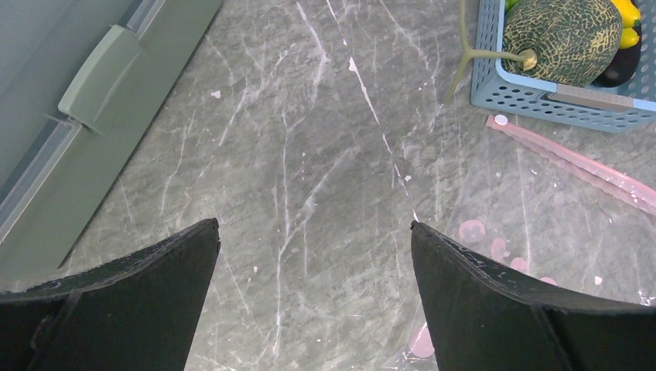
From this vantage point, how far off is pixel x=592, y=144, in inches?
16.5 in
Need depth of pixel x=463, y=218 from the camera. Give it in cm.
39.2 cm
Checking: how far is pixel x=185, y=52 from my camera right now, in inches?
15.8 in
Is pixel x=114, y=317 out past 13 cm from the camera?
no
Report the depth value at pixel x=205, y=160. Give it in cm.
40.0 cm
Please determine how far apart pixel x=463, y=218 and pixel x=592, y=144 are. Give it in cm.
20.0 cm
